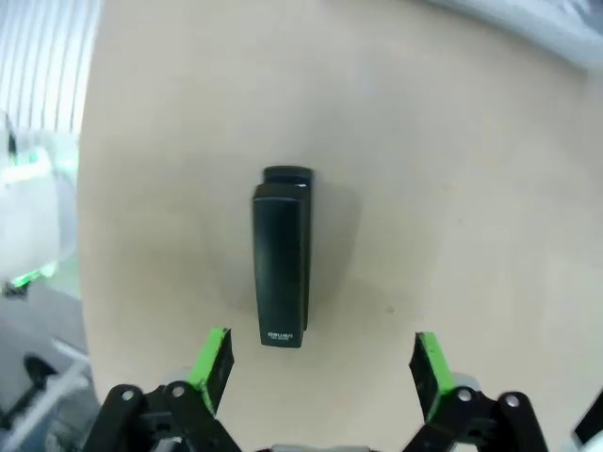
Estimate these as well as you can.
camera-to-spot at pixel (517, 111) distance: 7.8 inches.
the spot at pixel (292, 181) camera range: 8.5 inches.
d(the spot at pixel (456, 180), the spot at pixel (489, 95)): 2.6 inches.
the spot at pixel (489, 95) depth from viewpoint: 7.8 inches.
the spot at pixel (119, 141) camera distance: 8.8 inches.
the spot at pixel (456, 180) depth from viewpoint: 8.5 inches.
the spot at pixel (415, 393) z distance from camera: 10.6 inches.
